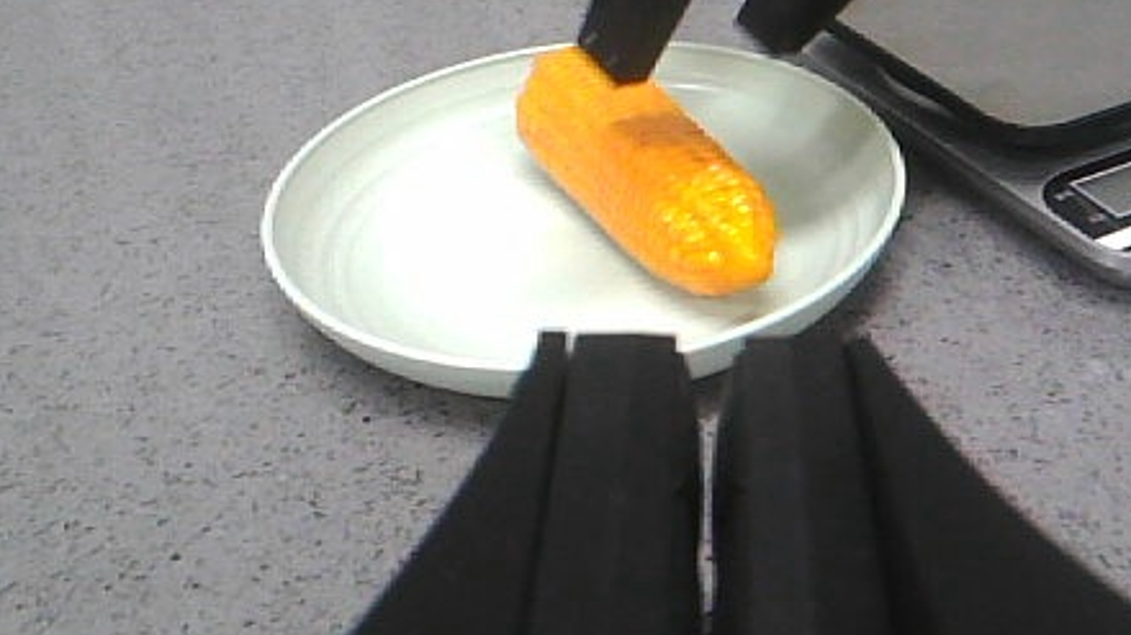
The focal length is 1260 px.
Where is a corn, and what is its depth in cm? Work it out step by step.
Pixel: (656, 183)
Endpoints: (599, 221), (694, 124)
Size in the image = √((694 − 599)² + (221 − 124)²) = 136 px
True size ≈ 4.2 cm
Distance = focal length × true size ÷ size in the image = 1260 × 4.2 ÷ 136 = 38.9 cm
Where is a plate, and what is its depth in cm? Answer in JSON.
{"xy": [422, 242], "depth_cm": 40.6}
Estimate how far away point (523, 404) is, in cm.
10.0
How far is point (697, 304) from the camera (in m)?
0.372
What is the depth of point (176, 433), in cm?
33.8
